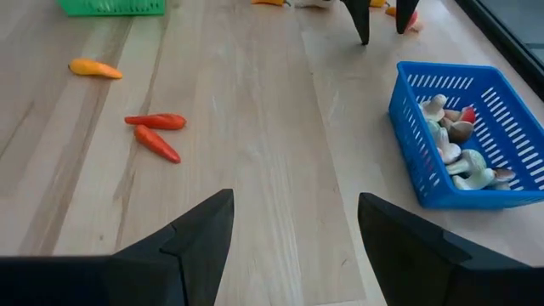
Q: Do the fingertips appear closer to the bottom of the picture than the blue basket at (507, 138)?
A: yes
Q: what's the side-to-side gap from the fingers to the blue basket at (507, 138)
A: right 21.9 centimetres
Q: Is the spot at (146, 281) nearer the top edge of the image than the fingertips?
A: no
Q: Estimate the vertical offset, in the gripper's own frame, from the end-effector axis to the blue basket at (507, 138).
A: down 2.5 centimetres
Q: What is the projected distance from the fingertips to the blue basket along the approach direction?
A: 16.2 centimetres
